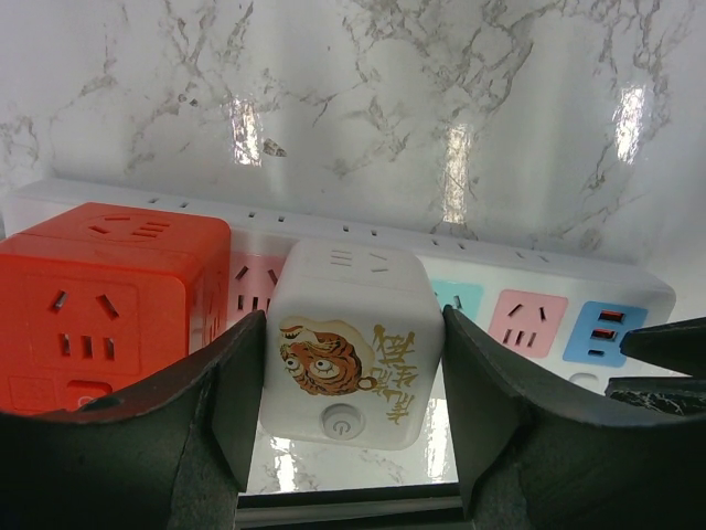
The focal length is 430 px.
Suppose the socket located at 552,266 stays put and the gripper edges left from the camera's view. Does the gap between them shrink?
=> No
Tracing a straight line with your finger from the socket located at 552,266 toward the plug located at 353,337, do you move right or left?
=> Left
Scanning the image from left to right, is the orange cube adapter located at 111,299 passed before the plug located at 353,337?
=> Yes
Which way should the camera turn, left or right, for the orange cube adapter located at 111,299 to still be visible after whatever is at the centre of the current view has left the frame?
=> Left
